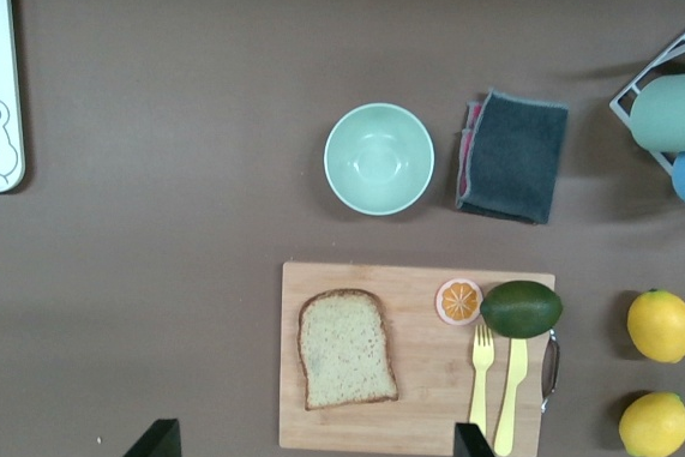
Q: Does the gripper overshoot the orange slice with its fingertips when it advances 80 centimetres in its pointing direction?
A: yes
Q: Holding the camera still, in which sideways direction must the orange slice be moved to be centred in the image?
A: left
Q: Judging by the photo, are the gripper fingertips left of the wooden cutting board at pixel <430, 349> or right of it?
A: left
